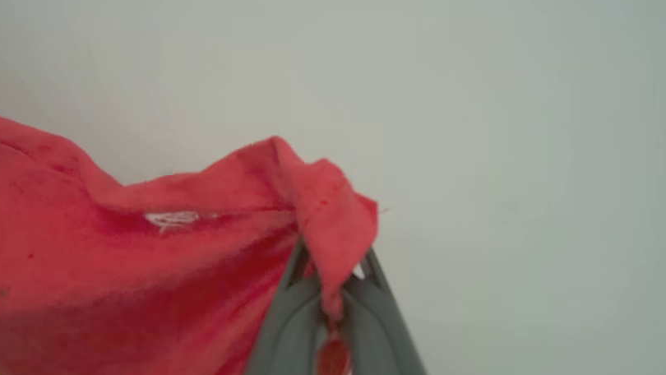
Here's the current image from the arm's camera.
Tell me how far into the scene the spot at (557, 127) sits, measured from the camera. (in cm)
27.7 cm
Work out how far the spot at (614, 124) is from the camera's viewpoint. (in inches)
10.7 in
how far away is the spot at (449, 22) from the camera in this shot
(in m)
0.289 m
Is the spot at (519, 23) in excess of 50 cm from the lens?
no
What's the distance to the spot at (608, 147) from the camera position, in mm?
273 mm
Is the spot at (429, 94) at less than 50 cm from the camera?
yes
